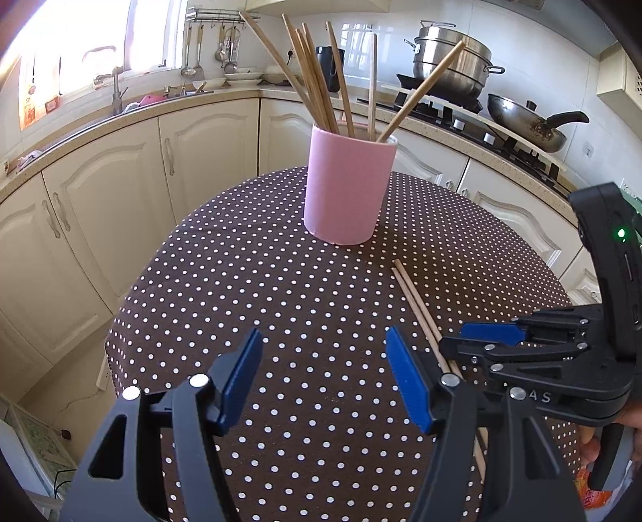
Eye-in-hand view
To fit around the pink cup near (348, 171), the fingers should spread 0.076 metres.
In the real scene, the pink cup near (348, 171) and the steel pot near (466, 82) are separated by 0.776 metres, point to point.
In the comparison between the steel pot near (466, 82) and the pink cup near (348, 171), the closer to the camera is the pink cup.
